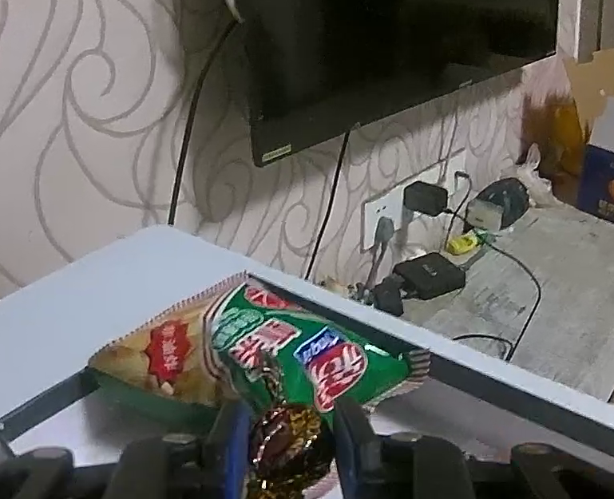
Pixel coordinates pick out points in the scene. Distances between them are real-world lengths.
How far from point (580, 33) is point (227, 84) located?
136.5cm

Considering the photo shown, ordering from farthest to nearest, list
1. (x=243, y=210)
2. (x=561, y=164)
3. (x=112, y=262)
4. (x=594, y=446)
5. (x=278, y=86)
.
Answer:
1. (x=561, y=164)
2. (x=243, y=210)
3. (x=278, y=86)
4. (x=112, y=262)
5. (x=594, y=446)

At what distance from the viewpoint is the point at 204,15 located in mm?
602

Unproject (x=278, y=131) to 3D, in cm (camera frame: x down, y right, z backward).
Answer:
(-12.6, -3.0, -62.7)

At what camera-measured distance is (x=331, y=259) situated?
2.976 feet

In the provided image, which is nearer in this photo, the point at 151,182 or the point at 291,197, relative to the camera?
the point at 151,182

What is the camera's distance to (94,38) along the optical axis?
51.4cm

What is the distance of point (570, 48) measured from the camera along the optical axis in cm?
152.2

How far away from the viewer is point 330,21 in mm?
633

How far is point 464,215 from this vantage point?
1.22 meters

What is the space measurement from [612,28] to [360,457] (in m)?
2.02

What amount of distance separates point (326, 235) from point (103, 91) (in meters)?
0.43

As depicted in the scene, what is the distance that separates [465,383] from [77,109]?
437mm

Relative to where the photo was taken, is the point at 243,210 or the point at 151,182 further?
the point at 243,210

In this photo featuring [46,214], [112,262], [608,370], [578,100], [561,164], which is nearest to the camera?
[112,262]

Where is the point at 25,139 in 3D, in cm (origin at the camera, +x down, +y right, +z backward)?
(-10.3, -25.5, -49.4)

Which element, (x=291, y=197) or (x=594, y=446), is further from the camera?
(x=291, y=197)

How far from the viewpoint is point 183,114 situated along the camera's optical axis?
0.62m

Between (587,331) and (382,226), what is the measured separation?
38.9cm

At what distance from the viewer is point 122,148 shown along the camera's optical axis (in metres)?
0.58

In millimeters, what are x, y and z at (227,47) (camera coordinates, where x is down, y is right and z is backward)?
(-225, -86, -632)

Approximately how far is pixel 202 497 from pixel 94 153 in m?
0.51

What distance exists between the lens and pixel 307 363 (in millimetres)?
235
